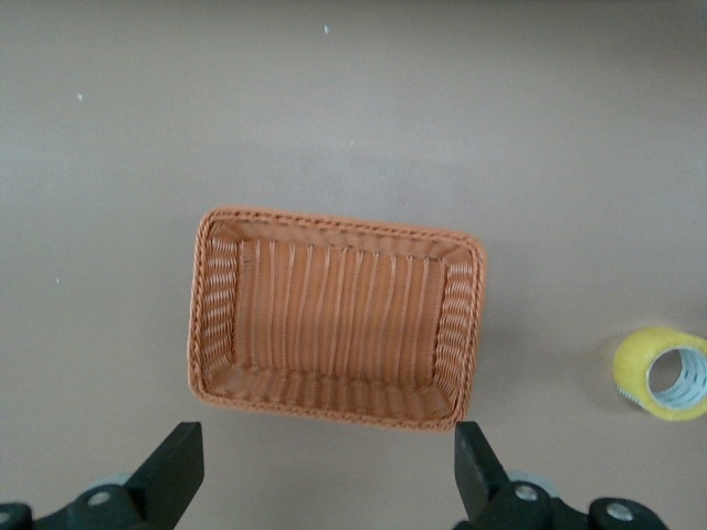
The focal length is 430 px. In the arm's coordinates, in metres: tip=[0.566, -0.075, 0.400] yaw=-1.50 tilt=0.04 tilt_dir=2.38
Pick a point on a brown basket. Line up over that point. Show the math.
Brown basket: at (337, 236)
Going straight down, the gripper lands at: (358, 281)
Error right in the image ≈ -0.023 m
Error up in the image ≈ 0.061 m
Image right, in the arm's axes = (cos(yaw), sin(yaw)) = (cos(-1.50), sin(-1.50)) = (0.071, -0.997)
Image up, in the arm's axes = (-sin(yaw), cos(yaw)) = (0.997, 0.071)
Move = error right × image right + error up × image up = -0.023 × (0.071, -0.997) + 0.061 × (0.997, 0.071) = (0.059, 0.027) m
New position = tip + move = (0.566, -0.075) + (0.059, 0.027) = (0.625, -0.048) m
Length of the move = √(0.059² + 0.027²) = 0.065 m
Lined up already (within 0.02 m)? 0.065 ≥ 0.02, so no
